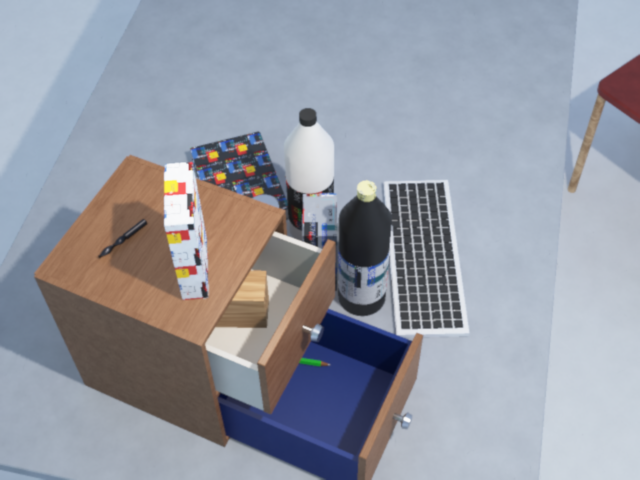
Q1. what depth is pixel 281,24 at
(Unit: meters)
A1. 2.14

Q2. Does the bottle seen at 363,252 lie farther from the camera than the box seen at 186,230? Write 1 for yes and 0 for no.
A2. 1

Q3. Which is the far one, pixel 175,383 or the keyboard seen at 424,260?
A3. keyboard seen at 424,260

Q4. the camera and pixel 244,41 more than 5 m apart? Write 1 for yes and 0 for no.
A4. 0

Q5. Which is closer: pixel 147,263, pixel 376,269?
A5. pixel 147,263

